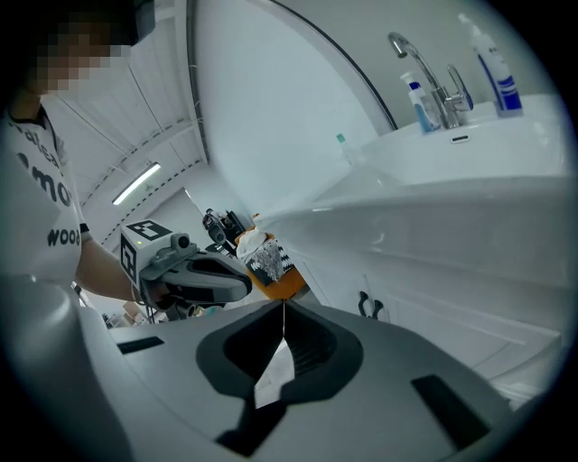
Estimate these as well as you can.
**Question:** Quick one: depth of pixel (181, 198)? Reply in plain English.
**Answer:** In this image, the depth of pixel (181, 198) is roughly 130.2 in.

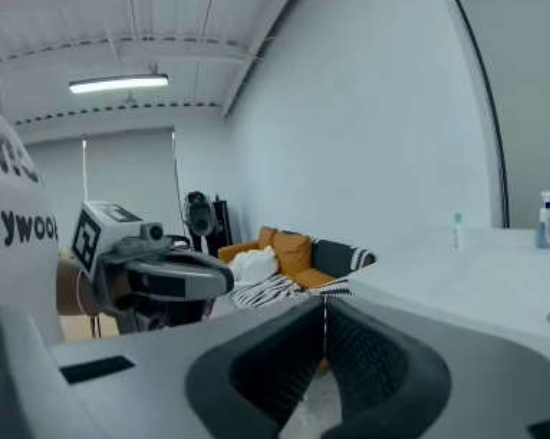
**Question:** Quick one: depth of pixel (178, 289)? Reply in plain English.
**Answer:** In this image, the depth of pixel (178, 289) is roughly 8.0 in.

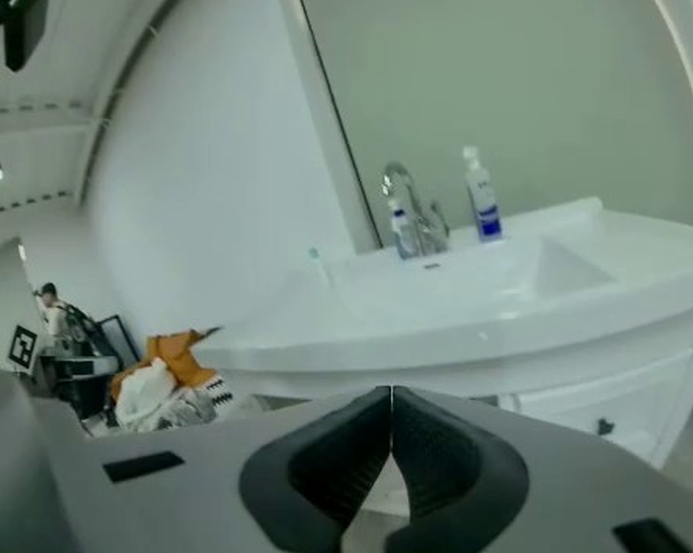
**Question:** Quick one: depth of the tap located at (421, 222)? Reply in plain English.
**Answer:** In this image, the depth of the tap located at (421, 222) is roughly 23.2 in.

